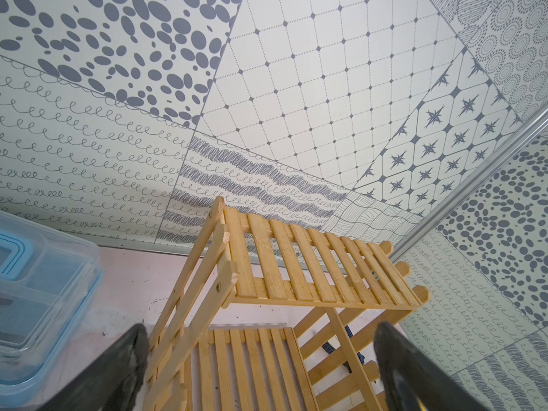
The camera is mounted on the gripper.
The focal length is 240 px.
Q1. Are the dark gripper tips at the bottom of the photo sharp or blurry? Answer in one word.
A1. Blurry

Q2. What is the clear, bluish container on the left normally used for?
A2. Storing things

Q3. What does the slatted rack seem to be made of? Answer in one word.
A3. Wood

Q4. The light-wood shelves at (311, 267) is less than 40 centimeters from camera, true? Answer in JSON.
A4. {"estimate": true}

